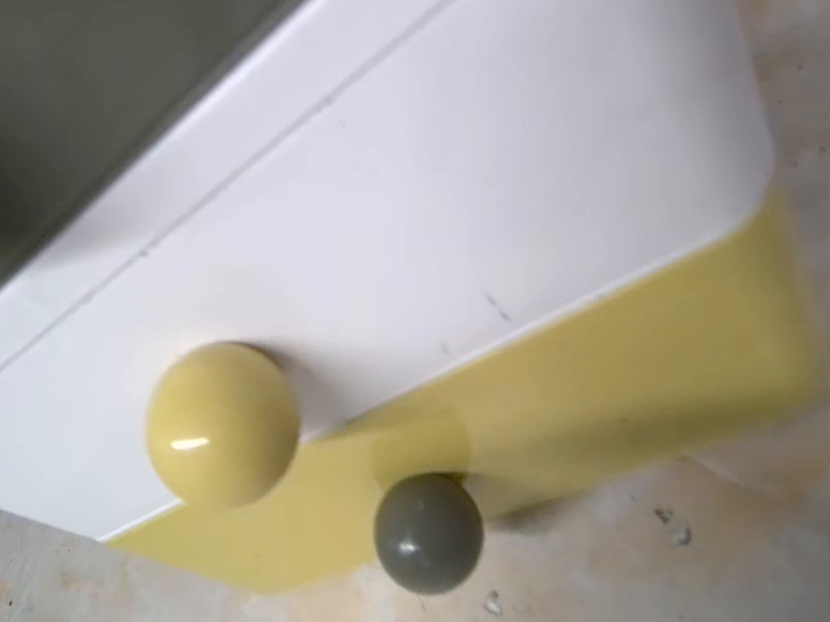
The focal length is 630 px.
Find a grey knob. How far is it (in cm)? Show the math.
Location: (429, 532)
Endpoints: (375, 540), (483, 528)
Size in the image = √((483 − 375)² + (540 − 528)²) = 109 px
True size ≈ 2.7 cm
Distance from the camera = focal length × true size ÷ size in the image = 630 × 2.7 ÷ 109 = 15.6 cm
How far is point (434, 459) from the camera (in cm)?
15.6
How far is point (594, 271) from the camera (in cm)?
10.9
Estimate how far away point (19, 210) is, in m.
0.092
